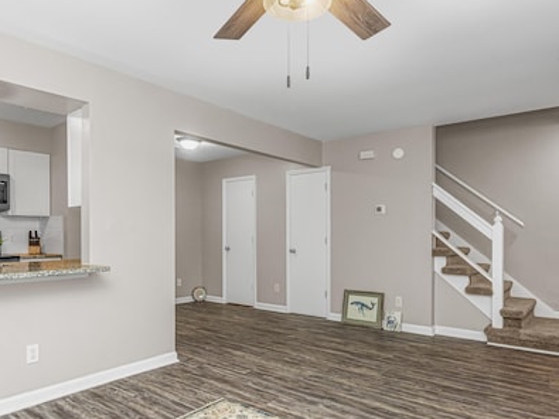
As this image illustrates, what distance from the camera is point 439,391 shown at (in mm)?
3070

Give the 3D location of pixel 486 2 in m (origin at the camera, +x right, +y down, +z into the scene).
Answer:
(1.14, -1.14, 2.42)

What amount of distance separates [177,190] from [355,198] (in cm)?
316

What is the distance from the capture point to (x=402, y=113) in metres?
4.57

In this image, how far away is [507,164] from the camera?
5308mm

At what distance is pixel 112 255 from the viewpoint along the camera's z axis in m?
3.19

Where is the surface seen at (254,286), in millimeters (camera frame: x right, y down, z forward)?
(-434, 1292, 6677)

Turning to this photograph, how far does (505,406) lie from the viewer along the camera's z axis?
2.79 meters

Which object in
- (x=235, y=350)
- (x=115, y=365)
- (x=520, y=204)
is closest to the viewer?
(x=115, y=365)

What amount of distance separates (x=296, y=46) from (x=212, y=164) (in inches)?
183

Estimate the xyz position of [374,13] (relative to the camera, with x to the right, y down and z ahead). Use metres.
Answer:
(0.41, -0.86, 1.89)

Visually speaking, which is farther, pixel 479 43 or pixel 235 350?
pixel 235 350

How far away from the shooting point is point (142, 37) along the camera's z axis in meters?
2.78

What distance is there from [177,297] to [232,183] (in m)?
2.19

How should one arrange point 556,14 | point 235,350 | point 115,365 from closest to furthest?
point 556,14, point 115,365, point 235,350

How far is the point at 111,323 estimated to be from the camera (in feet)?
10.4

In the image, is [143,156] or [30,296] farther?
[143,156]

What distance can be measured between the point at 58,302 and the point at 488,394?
326 cm

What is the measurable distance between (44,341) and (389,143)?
435 centimetres

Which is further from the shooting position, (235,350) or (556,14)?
(235,350)

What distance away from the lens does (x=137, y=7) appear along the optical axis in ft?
7.96

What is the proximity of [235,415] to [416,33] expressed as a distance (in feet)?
8.97

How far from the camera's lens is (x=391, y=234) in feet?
17.3
